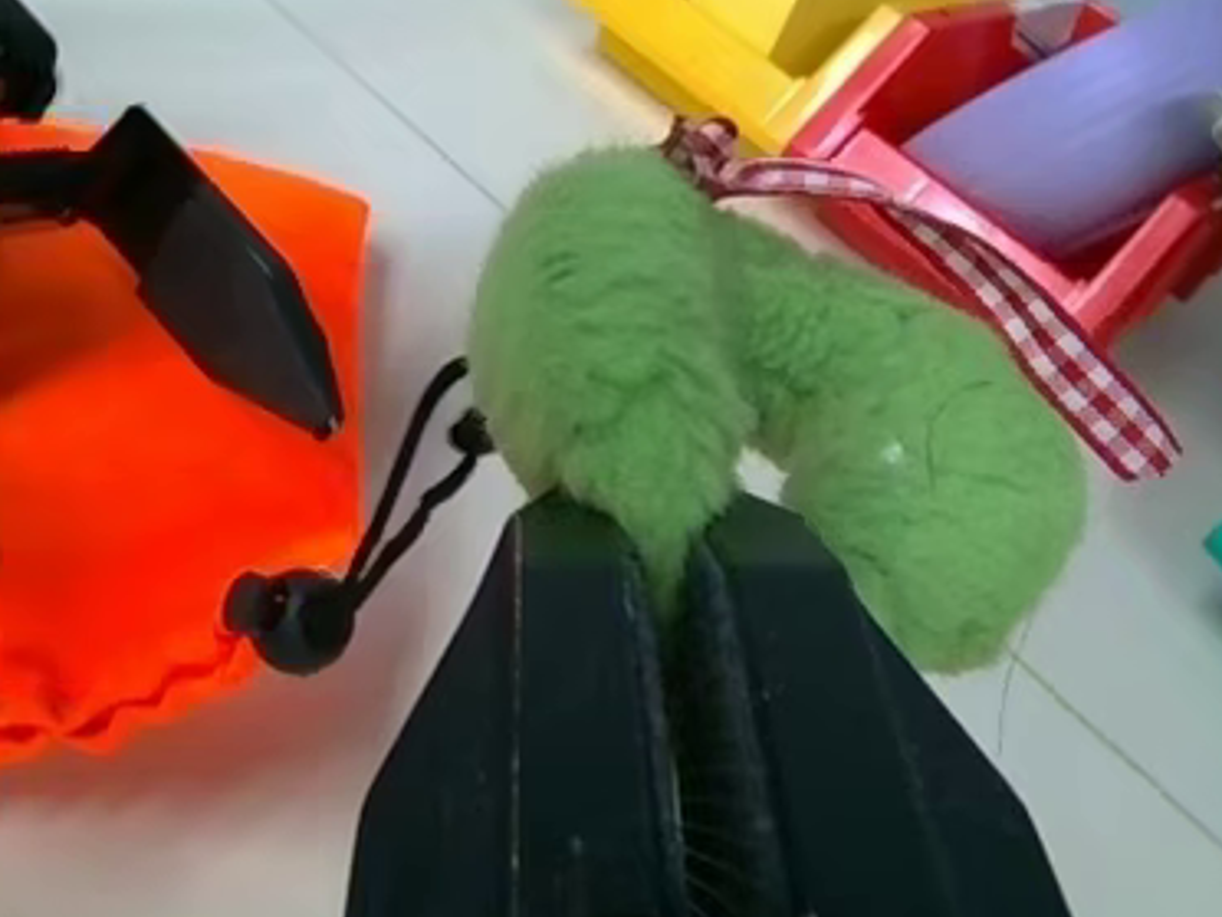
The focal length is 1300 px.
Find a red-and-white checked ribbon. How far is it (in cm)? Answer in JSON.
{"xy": [1138, 428], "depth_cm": 32.6}
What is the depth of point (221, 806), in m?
0.237
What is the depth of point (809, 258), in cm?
12.7
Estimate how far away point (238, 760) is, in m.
0.244
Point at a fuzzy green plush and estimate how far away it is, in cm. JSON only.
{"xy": [655, 336], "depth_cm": 9.9}
